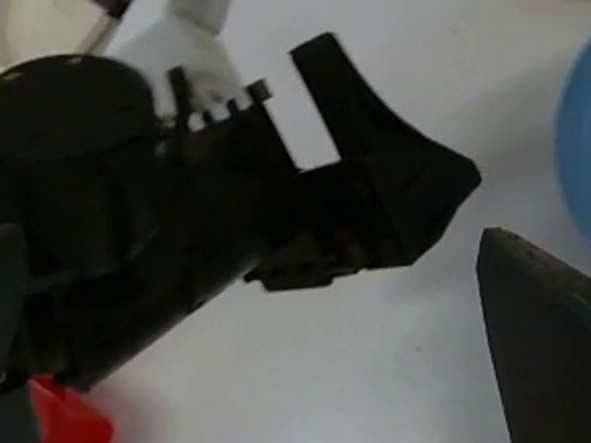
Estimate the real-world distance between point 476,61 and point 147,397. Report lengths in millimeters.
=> 338 millimetres
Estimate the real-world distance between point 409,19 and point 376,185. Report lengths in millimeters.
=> 264 millimetres
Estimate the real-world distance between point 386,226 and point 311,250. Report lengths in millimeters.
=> 35 millimetres
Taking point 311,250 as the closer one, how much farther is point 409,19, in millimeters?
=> 207 millimetres
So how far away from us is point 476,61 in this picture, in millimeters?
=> 510 millimetres
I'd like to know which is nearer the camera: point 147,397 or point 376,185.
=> point 376,185
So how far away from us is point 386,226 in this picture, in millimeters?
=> 328 millimetres
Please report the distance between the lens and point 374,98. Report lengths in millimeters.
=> 328 millimetres
